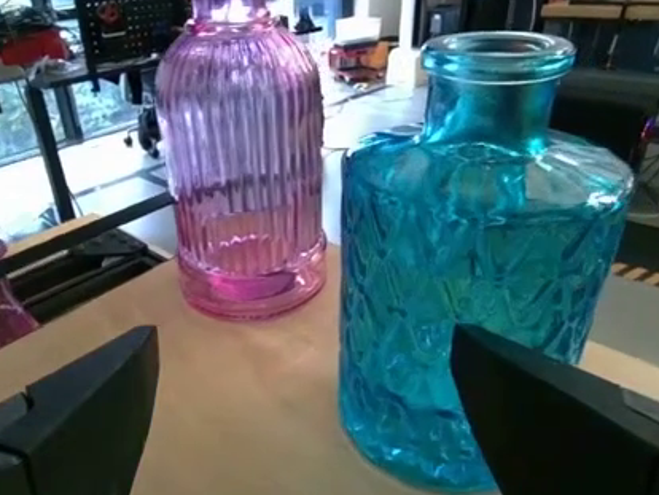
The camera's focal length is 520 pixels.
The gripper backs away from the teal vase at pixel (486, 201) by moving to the left.
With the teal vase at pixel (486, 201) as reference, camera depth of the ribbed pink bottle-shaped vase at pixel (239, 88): farther.
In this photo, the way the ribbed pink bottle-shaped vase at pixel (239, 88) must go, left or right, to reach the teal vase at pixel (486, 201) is right.
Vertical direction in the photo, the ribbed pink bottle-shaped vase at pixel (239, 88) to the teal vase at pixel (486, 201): down.
